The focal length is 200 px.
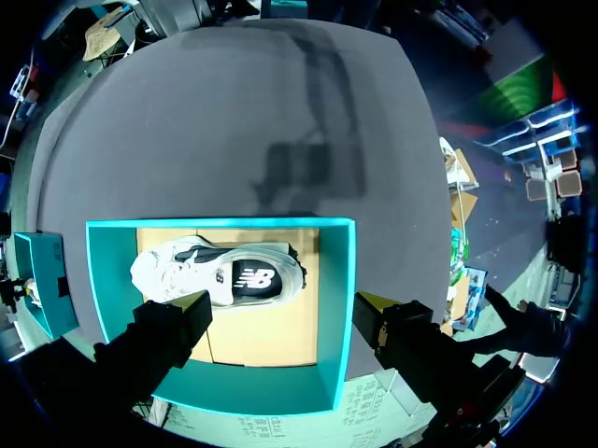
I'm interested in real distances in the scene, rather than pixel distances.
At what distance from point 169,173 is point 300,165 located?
0.820ft

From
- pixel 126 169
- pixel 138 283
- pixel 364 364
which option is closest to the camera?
pixel 138 283

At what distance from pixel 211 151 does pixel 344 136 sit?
0.253 metres

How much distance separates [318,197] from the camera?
34.1 cm

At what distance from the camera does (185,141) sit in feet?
1.057

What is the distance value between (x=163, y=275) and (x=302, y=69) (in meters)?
0.484

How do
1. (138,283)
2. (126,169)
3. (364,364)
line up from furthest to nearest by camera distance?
1. (364,364)
2. (126,169)
3. (138,283)

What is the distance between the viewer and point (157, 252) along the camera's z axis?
0.273m

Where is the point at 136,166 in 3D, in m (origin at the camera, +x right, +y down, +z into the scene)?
(-0.327, -0.121, 0.312)

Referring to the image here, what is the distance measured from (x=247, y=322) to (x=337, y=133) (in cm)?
39.2

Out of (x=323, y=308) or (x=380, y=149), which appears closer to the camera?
(x=323, y=308)

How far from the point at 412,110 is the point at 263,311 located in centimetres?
56.6

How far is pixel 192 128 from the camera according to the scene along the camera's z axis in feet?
1.062

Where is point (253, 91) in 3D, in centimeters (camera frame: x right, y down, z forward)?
(-7.7, -26.9, 33.5)

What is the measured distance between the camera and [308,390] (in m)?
0.246

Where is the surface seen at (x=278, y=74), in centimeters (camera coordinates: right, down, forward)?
(-2.7, -32.5, 34.0)

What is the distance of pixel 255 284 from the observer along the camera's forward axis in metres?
0.279

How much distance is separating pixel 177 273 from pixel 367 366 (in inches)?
17.10

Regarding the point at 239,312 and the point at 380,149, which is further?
the point at 380,149

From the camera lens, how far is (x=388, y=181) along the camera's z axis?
1.162ft

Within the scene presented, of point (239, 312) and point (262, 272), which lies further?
point (239, 312)

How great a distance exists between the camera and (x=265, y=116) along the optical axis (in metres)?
0.336

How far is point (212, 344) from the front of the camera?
31.3 cm
